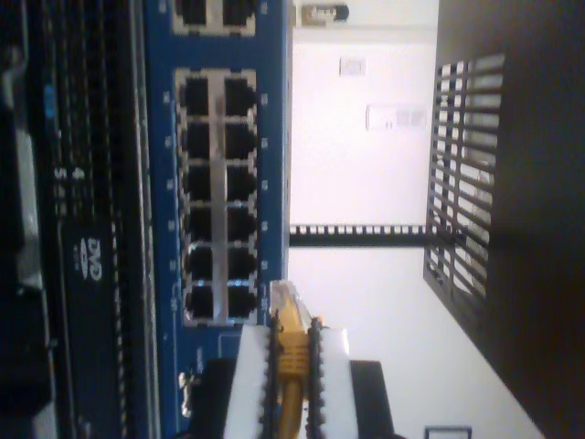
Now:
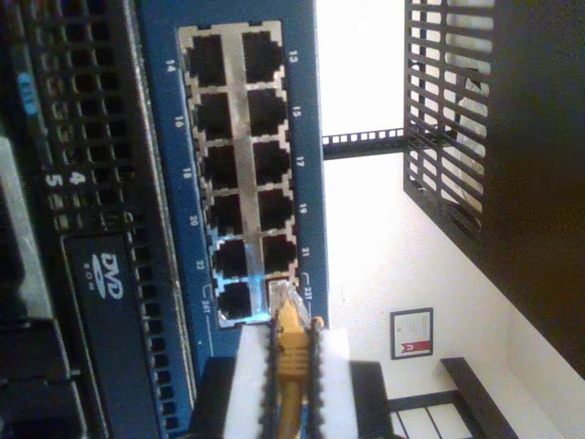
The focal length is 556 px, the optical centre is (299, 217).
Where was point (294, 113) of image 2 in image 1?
[262, 145]
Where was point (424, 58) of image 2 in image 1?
[449, 154]
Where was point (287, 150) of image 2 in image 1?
[254, 174]
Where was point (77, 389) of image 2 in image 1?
[52, 358]
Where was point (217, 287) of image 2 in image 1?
[185, 287]
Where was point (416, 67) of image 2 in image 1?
[441, 162]
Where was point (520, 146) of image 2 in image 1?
[517, 231]
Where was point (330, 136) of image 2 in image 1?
[365, 226]
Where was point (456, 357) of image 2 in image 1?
out of view
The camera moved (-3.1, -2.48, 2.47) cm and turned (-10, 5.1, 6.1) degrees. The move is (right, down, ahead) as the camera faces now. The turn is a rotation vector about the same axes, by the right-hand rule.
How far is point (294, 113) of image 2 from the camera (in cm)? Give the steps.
In image 1: (262, 145)
Lens distortion: small
With the camera's turn undone = (262, 145) rotated by (10, -5.1, -6.1) degrees = (196, 49)
Disparity in x = 196 − 294 = -98 px
Pixels from centre = 196 − 299 = -103 px
Depth = (focal length × move right − pixels from centre × move ahead) ÷ disparity = (556 × (-3.1) − (-103) × 2.47) ÷ (-98) = (-1723.6 − (-254.41)) ÷ (-98) = -1469.19 ÷ (-98) = 15.0 cm
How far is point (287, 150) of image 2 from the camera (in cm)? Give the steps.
In image 1: (254, 174)
Lens distortion: small
With the camera's turn undone = (254, 174) rotated by (10, -5.1, -6.1) degrees = (192, 81)
Disparity in x = 192 − 287 = -95 px
Pixels from centre = 192 − 299 = -107 px
Depth = (focal length × move right − pixels from centre × move ahead) ÷ disparity = (556 × (-3.1) − (-107) × 2.47) ÷ (-95) = (-1723.6 − (-264.29)) ÷ (-95) = -1459.31 ÷ (-95) = 15.4 cm
